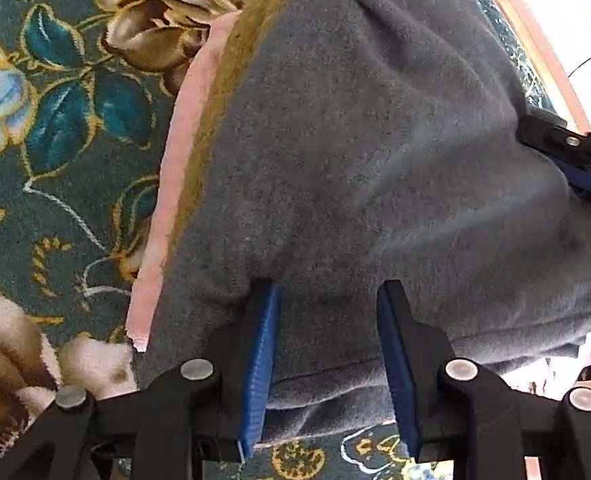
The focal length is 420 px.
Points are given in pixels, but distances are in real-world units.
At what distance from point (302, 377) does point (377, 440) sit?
0.187 metres

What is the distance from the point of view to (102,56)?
23.1cm

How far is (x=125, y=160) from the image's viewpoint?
0.750 feet

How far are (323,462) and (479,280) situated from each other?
17.4 centimetres

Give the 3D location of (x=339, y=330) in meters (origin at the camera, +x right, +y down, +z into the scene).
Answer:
(0.013, 0.028, 0.127)

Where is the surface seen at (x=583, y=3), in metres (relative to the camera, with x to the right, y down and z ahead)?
(1.133, -0.894, 1.148)

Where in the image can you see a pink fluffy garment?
(174, 181)

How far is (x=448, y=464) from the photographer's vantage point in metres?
0.298

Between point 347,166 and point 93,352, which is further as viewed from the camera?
point 93,352

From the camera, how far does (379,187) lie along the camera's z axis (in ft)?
0.417

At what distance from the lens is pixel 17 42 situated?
20.2cm

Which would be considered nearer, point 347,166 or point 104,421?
point 104,421

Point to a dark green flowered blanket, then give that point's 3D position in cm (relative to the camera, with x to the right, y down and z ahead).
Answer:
[7, 140], at (-16.7, -5.0, 19.4)

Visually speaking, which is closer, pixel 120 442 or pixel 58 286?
pixel 120 442

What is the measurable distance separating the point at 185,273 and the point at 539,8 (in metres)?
1.762

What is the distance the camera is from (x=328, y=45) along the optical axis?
0.122 m

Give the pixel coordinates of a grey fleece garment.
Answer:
(394,127)

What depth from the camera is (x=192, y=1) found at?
0.894ft

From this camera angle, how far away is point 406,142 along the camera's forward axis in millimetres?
128

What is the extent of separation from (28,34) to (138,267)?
16.9cm
